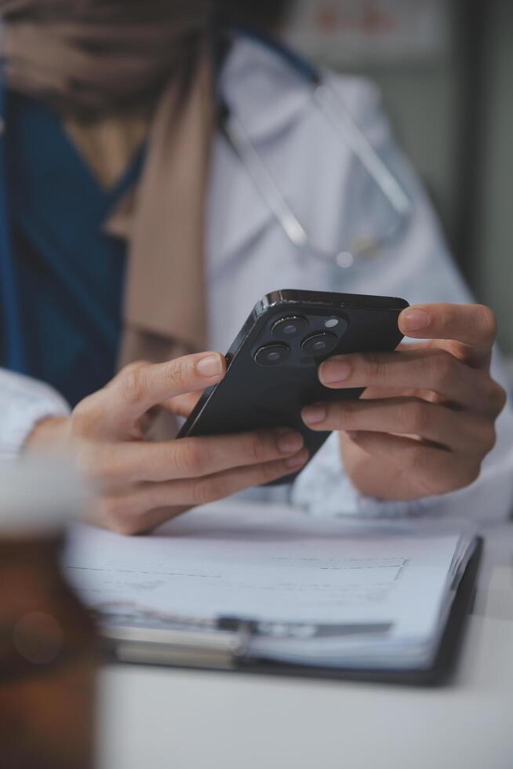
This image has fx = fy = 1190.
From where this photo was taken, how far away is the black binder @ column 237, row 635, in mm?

508

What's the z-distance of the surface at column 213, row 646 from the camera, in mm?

507

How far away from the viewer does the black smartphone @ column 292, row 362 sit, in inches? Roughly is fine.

24

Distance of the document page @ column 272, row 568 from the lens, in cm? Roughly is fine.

60

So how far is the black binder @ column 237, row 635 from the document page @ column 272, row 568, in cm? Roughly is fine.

10

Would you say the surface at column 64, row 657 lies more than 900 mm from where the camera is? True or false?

False.

